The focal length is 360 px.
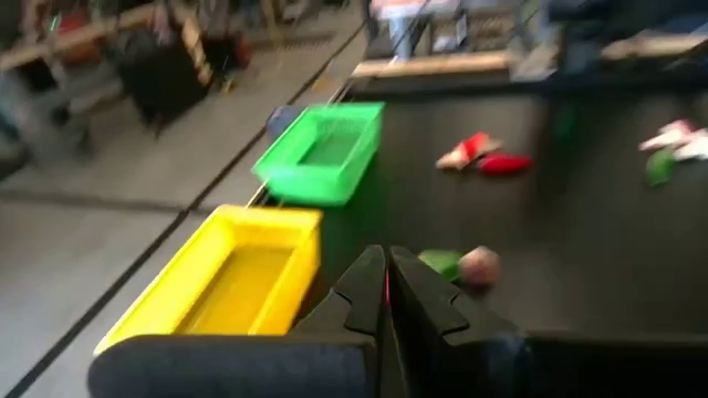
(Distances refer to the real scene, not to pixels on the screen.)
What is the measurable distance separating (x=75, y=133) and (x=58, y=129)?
22.0 centimetres

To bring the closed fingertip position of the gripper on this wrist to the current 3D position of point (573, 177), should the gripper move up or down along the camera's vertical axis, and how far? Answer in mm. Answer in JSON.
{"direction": "up", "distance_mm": 45}

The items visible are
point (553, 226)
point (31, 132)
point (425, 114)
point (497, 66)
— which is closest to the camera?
point (553, 226)

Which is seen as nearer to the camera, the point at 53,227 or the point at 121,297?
the point at 121,297

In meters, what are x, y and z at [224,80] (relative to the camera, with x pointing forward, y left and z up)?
(3.764, 1.396, 1.286)

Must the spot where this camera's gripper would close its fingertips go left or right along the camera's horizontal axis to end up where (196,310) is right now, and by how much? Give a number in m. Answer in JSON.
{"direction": "left", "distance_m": 0.153}

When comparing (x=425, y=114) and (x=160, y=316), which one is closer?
(x=160, y=316)

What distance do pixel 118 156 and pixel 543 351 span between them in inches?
134.64

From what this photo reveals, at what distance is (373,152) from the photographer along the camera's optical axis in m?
0.477

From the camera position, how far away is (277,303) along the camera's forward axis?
0.875ft

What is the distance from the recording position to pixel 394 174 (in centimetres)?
43.8

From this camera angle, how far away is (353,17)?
15.822ft

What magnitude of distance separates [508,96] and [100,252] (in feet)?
6.981

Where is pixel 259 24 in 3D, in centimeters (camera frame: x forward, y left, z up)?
(486.4, 132.4, 241.9)

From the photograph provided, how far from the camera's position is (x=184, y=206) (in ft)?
6.871

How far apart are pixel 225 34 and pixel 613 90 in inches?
150.37

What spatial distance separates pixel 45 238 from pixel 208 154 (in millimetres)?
1068

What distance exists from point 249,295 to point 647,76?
588mm

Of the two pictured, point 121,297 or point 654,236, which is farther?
point 121,297

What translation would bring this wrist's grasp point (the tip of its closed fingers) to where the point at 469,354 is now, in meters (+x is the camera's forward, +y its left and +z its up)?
(-0.060, -0.006, -0.002)

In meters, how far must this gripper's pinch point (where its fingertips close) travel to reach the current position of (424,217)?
0.266

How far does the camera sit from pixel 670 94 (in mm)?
463

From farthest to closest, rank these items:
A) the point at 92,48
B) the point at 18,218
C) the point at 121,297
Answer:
the point at 92,48, the point at 18,218, the point at 121,297

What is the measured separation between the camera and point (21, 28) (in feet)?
8.942

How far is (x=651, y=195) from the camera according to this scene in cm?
33.4

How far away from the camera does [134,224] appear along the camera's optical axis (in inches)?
79.86

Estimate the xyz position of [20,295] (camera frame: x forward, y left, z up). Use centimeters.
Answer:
(172.3, 163.1, -45.6)
